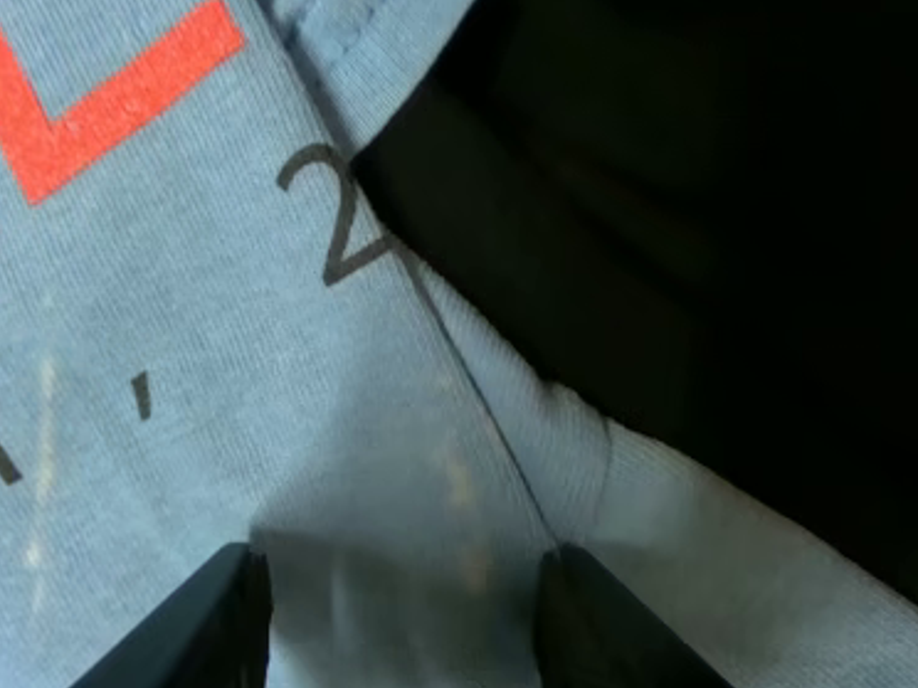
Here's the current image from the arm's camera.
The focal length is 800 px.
What is the current distance between the fingertips and the dark garment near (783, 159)? 6.7 centimetres
